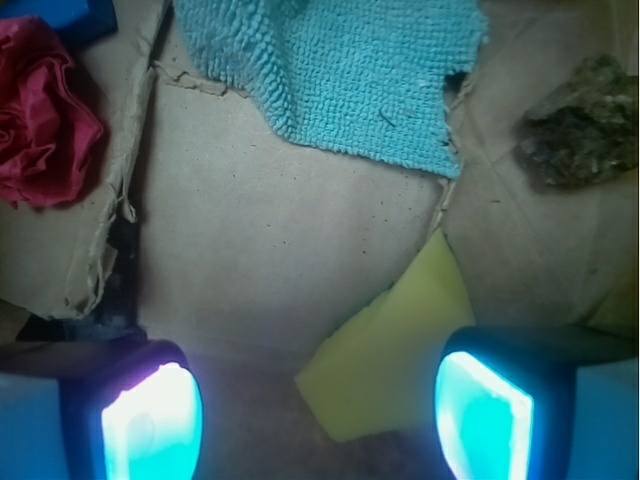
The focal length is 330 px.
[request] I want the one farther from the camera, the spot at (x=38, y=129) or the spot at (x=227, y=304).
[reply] spot at (x=227, y=304)
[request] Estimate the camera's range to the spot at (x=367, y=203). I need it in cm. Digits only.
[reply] 11.5
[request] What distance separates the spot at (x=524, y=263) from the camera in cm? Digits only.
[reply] 10.9
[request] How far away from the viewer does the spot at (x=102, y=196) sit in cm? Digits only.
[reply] 11.4
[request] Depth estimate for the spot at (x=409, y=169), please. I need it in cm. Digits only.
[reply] 11.2
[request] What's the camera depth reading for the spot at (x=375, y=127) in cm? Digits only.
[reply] 10.5
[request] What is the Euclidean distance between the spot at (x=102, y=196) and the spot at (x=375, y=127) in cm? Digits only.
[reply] 9.7
